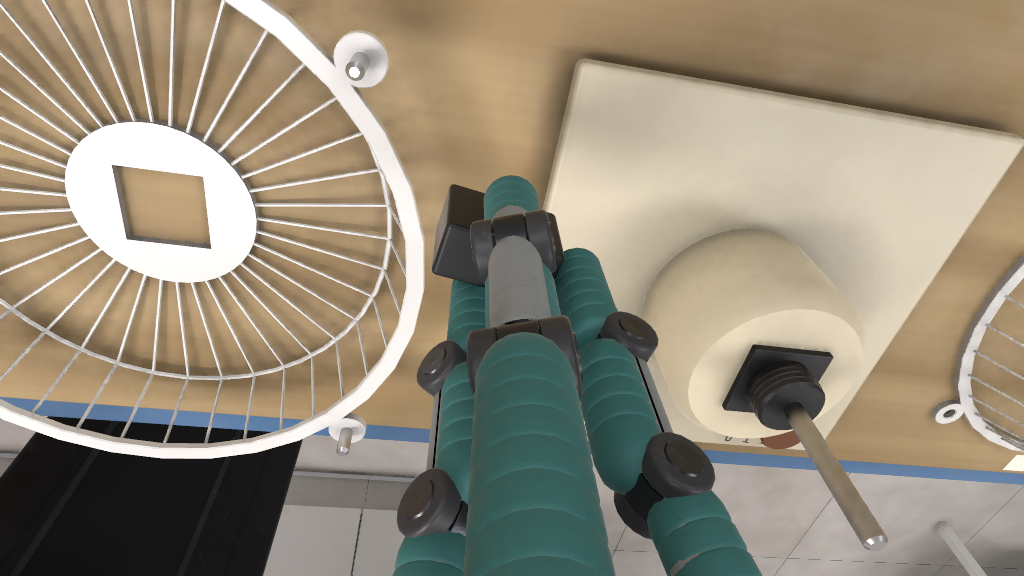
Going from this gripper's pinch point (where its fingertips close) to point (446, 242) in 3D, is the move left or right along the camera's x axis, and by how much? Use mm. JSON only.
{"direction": "left", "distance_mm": 22}

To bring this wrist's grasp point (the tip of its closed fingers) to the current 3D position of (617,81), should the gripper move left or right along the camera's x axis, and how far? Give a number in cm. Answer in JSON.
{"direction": "right", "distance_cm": 3.9}

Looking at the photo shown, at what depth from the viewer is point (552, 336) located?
9.8 cm

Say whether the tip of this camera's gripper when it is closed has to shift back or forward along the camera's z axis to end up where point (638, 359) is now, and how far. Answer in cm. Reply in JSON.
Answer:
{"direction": "back", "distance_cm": 2.6}

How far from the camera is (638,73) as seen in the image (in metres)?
0.242

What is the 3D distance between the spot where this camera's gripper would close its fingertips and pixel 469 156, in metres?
0.111

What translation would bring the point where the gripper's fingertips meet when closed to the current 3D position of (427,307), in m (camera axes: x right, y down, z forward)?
(-0.048, 0.015, 0.139)

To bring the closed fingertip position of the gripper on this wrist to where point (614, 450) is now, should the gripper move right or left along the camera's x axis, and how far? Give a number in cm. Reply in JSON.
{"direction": "right", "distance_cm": 1.8}

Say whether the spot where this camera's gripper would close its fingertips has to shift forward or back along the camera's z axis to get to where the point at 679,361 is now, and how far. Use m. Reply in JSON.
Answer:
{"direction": "forward", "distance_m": 0.085}

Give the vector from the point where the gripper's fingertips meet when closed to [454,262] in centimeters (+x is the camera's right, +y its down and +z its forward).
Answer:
(-2.0, -0.3, -0.4)

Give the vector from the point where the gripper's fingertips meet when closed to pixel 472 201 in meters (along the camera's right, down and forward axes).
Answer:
(-0.015, -0.022, 0.006)

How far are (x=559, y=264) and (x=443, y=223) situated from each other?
36 mm

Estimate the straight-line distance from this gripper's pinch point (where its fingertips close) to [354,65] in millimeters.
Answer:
85

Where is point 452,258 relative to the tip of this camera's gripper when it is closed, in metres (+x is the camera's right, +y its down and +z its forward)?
(-0.021, -0.004, -0.004)

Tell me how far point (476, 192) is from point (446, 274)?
0.099ft

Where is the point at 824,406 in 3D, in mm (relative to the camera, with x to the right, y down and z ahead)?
(144, 54, 274)

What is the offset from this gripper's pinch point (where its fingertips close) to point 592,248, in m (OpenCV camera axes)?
(0.035, -0.015, 0.110)

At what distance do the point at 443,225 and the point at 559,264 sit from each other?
3.6cm

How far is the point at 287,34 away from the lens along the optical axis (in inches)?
7.64

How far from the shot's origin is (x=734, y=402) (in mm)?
264
